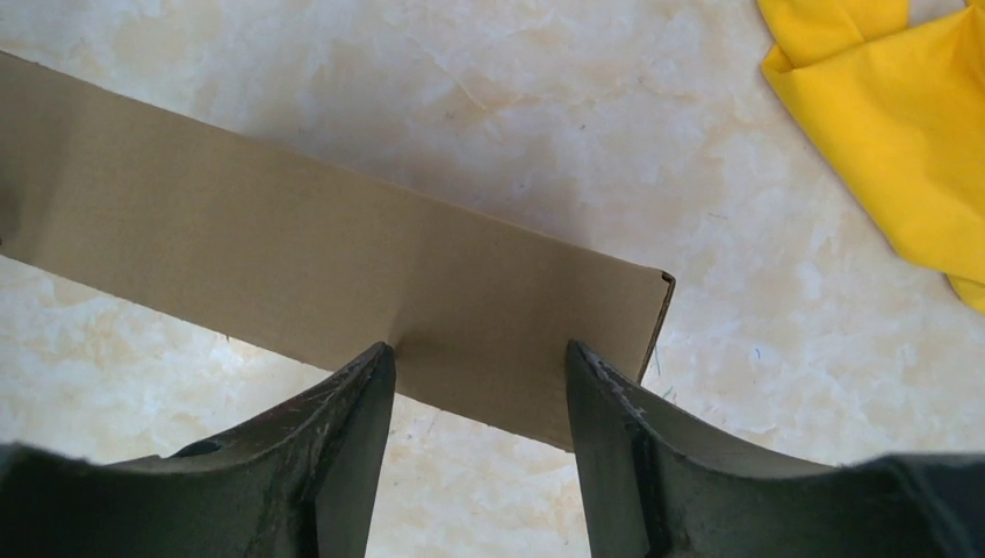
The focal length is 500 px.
The cardboard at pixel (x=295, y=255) sits on which side of the fingers, left or right? Tell me briefly.

The cardboard? left.

how far do I still have to push forward to be even with the cardboard
[centimeters] Tell me briefly.

Roughly 2.5 centimetres ahead of the tips.

